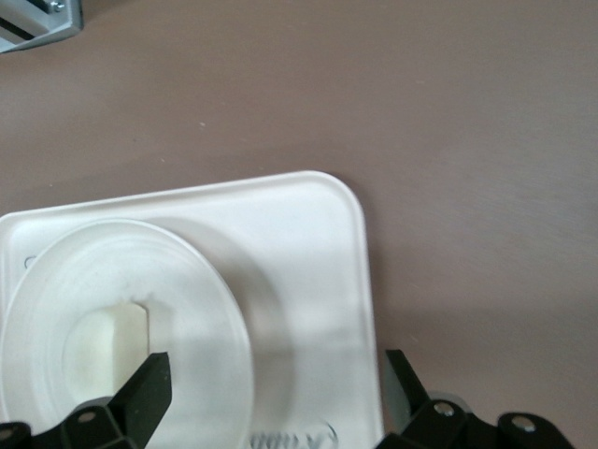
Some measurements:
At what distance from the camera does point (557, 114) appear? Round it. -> Roughly 20 cm.
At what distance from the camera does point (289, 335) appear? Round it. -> Roughly 23 cm.
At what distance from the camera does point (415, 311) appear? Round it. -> Roughly 21 cm.
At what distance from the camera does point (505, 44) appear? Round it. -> Roughly 21 cm.
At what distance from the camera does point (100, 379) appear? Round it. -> Roughly 25 cm.
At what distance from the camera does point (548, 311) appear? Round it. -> Roughly 20 cm.
